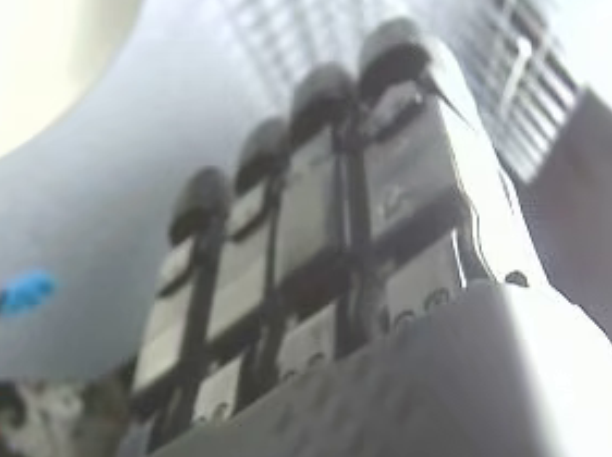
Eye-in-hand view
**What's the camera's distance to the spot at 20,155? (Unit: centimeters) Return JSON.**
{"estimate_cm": 41.0}

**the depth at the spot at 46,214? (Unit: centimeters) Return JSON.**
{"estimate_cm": 48.4}

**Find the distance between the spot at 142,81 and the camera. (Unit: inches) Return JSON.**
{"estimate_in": 16.9}

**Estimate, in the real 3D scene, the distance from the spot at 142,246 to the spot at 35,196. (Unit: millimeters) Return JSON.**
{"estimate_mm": 191}

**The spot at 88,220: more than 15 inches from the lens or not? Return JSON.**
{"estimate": true}

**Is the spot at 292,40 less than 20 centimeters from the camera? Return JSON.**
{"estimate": false}

